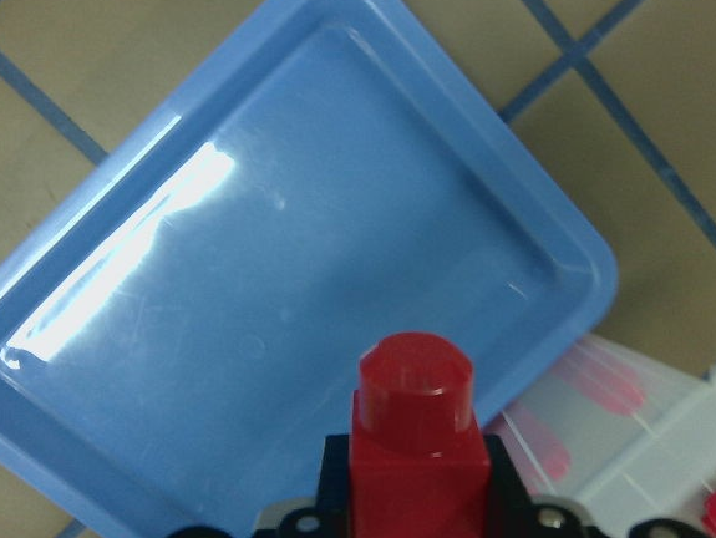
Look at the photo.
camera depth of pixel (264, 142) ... 34.5 cm.
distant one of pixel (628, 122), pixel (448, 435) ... Pixel (628, 122).
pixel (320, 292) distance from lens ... 36.8 cm.
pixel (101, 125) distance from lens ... 33.1 cm.
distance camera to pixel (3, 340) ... 35.3 cm.
